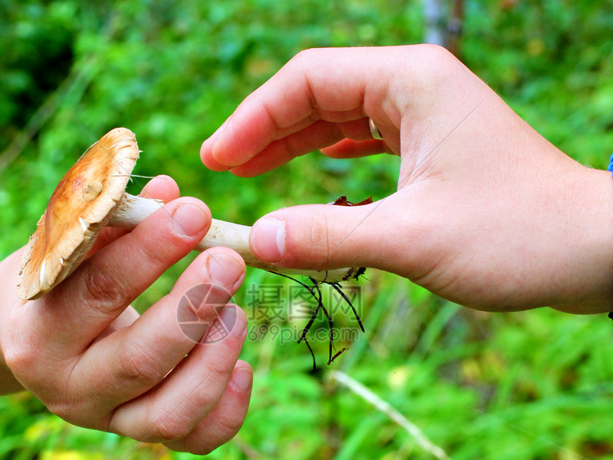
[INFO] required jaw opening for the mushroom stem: 9 millimetres.
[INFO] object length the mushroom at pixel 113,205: 104 millimetres.
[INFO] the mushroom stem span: 92 millimetres.
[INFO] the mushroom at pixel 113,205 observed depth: 263 millimetres.
